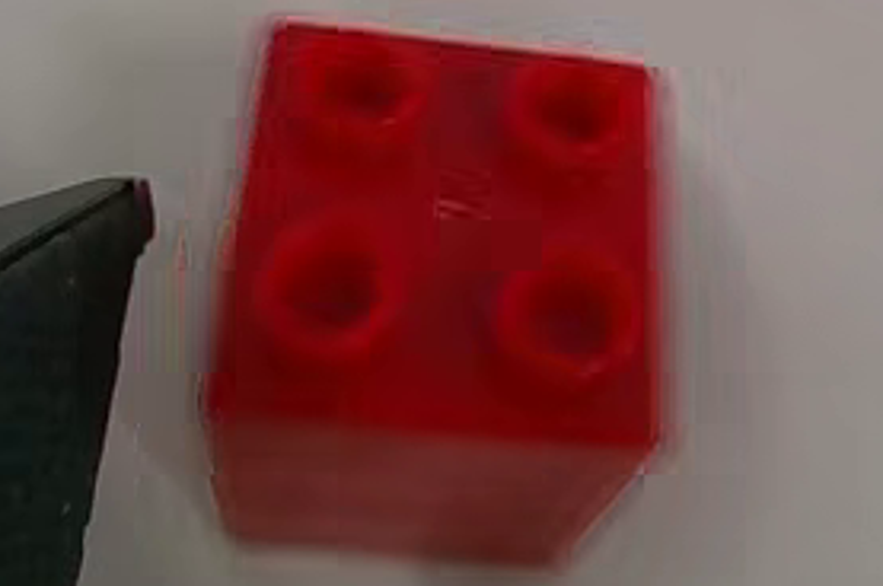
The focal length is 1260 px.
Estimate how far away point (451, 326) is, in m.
0.089
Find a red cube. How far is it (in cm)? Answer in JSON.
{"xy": [451, 285], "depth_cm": 9.1}
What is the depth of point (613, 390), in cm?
8.7
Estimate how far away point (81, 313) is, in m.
0.085
